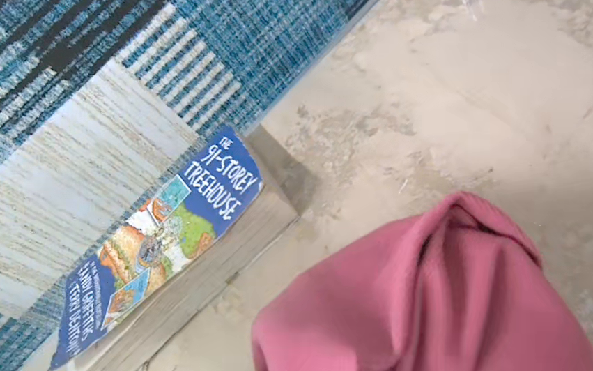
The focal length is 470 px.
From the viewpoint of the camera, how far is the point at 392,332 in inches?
5.99

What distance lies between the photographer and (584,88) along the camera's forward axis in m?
0.283

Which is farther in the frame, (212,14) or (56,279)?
(56,279)

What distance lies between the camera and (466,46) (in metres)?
0.368

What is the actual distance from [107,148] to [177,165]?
68 millimetres

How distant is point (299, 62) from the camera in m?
0.564

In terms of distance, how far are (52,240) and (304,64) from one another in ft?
1.021

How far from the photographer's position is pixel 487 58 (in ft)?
1.142

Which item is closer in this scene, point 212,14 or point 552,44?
point 552,44

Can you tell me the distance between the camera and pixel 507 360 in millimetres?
147

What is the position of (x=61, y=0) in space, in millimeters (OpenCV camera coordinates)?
(-184, -141, 442)

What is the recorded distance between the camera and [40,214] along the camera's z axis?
0.510m

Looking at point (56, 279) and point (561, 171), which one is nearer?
point (561, 171)

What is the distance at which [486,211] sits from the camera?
0.561ft

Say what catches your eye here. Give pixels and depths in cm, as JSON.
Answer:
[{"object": "fabric", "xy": [440, 362], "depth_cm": 14.7}, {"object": "blue book", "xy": [166, 248], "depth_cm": 39.4}]

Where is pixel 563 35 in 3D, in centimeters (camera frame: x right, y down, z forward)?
(19.5, -10.3, 31.7)

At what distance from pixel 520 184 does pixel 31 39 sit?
1.327 feet

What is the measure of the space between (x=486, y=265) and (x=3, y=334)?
1.775 ft
